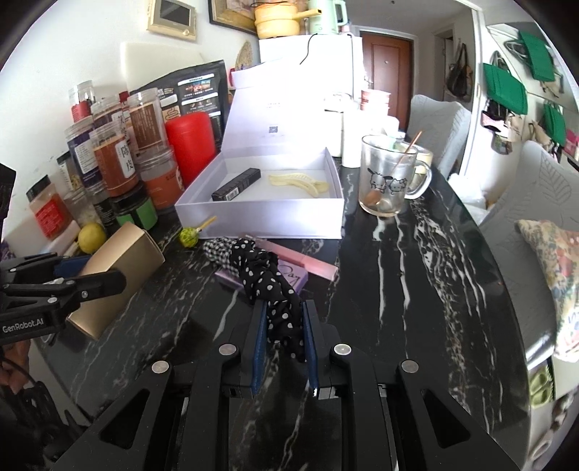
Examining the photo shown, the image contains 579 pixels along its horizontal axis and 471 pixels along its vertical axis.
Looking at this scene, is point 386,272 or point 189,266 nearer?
point 386,272

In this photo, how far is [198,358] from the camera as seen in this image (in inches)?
7.00

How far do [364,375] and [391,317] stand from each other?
16.1 cm

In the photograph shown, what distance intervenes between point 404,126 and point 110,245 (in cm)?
423.6

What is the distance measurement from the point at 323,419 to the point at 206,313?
0.153 m

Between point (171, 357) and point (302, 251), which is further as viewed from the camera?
point (302, 251)

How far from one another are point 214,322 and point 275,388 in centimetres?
9.1

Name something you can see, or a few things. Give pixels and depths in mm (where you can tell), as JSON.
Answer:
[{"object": "cream hair clip", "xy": [299, 181], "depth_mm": 381}, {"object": "checked scrunchie", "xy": [217, 250], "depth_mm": 234}, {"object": "black polka-dot scrunchie", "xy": [270, 279], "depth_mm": 131}, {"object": "open lavender box", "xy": [261, 214], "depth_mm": 274}, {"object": "black stick box", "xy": [237, 184], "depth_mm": 381}, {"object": "glass mug", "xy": [387, 181]}]

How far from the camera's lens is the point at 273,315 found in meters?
0.113

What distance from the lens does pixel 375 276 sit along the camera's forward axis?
238 millimetres

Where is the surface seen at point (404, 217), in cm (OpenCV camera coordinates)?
(19.1, -4.7, 31.7)

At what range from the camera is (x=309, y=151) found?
16.65 inches

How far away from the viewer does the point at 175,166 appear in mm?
348

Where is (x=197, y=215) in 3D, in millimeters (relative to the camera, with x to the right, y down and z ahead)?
(-117, -42, 280)

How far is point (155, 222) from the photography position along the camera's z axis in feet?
1.117

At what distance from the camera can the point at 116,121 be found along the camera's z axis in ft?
0.727

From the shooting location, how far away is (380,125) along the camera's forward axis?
0.458 m

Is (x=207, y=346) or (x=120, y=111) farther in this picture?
(x=120, y=111)
